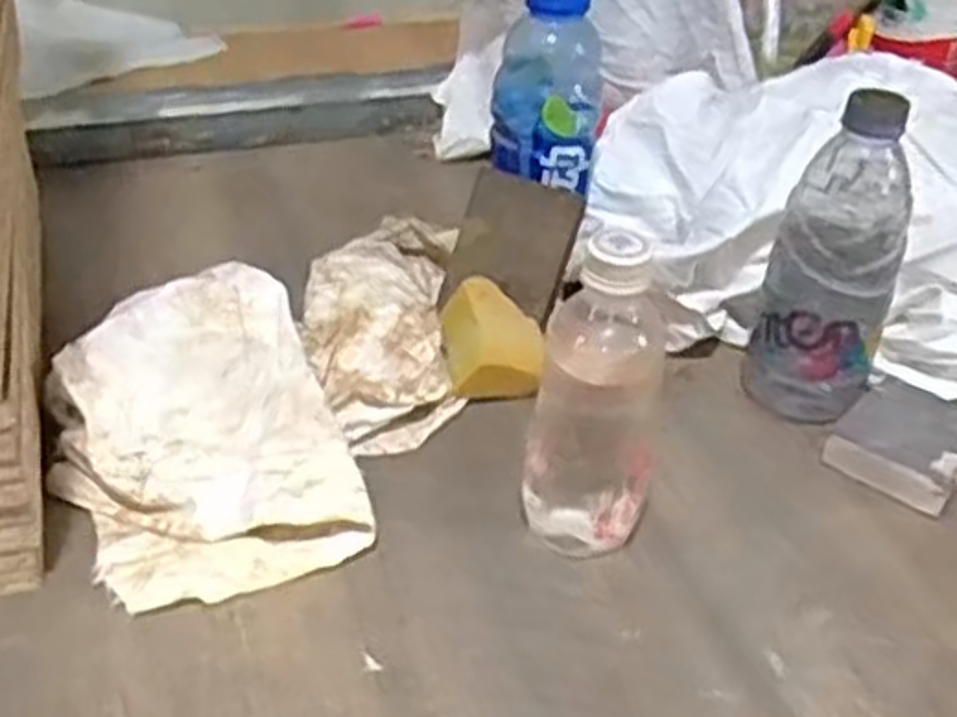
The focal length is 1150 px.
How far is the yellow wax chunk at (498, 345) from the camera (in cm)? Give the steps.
Endpoints: (482, 276), (482, 399)
Actual size ≈ 7.1 cm
Size in pixels = 399 - 276 = 123 px
Distance from the camera = focal length × actual size / size in pixels = 1150 × 7.1 / 123 = 66.4 cm
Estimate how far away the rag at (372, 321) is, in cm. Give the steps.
Endpoints: (386, 217), (384, 455)
Actual size ≈ 14.9 cm
Size in pixels = √((386 - 384)² + (455 - 217)²) = 238 px
Distance from the camera = focal length × actual size / size in pixels = 1150 × 14.9 / 238 = 72.0 cm
